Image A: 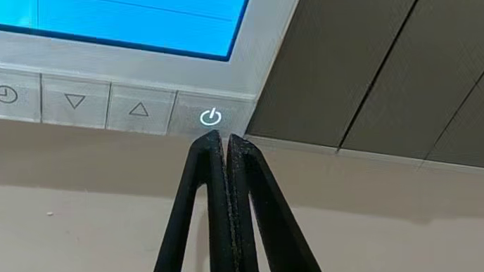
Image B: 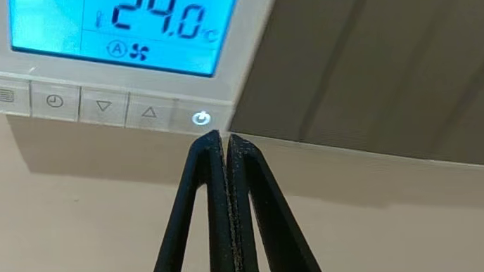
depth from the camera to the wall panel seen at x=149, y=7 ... 0.135 m.
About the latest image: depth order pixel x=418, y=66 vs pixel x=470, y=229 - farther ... Pixel x=470, y=229.
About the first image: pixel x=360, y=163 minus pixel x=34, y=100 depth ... 0.061 m.
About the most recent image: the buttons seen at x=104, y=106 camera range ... 0.152 m.
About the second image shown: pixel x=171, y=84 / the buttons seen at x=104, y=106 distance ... 0.024 m.
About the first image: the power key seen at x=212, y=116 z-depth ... 0.119 m.
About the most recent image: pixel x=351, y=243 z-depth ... 0.258 m.
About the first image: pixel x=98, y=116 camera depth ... 0.112 m.
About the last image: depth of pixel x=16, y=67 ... 0.137 m.
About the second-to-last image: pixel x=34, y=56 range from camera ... 0.099 m.
